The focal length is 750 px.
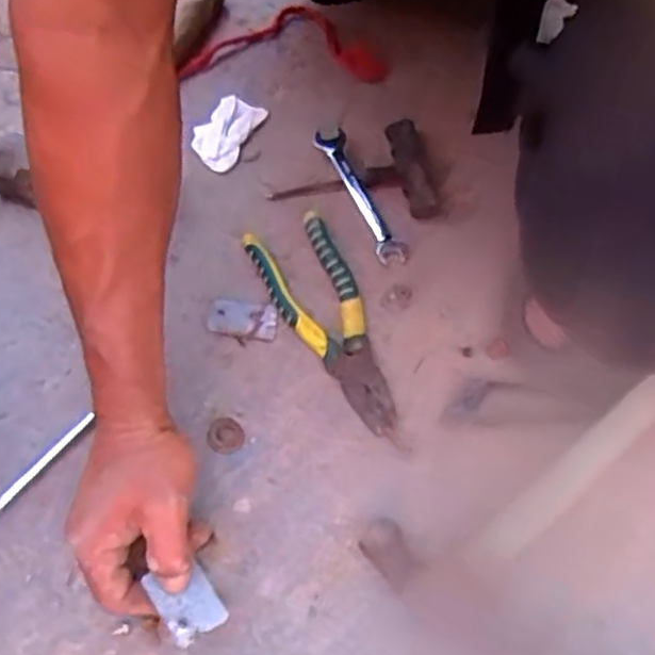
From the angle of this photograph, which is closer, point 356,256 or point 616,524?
point 616,524

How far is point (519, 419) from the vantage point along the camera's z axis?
54.8 centimetres

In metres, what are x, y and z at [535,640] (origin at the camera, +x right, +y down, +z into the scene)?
(0.138, 0.208, 0.499)

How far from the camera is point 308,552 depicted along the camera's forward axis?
522 millimetres

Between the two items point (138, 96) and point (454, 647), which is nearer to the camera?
point (138, 96)

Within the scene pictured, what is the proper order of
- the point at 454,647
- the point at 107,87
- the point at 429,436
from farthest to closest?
1. the point at 429,436
2. the point at 454,647
3. the point at 107,87

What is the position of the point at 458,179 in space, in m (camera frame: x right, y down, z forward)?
(0.117, -0.132, 0.665)

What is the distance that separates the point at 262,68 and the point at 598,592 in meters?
0.541

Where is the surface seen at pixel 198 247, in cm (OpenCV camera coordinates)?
(-10.7, -6.7, 62.7)

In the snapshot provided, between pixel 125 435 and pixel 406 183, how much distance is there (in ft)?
1.119

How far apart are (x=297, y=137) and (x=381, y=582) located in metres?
0.400

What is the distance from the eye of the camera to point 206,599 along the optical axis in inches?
18.63

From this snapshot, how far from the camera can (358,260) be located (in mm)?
623

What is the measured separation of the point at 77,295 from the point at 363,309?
0.232 metres

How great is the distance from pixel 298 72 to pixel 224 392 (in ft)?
1.108

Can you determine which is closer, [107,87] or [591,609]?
[107,87]

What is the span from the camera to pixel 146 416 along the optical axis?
1.530 feet

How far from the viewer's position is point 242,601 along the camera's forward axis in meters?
0.507

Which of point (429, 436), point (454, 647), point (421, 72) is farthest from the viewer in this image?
point (421, 72)

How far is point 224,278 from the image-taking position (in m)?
0.616

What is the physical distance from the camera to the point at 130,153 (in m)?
0.411

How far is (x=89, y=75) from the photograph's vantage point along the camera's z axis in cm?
38.0

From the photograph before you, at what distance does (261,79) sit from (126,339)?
0.372 m
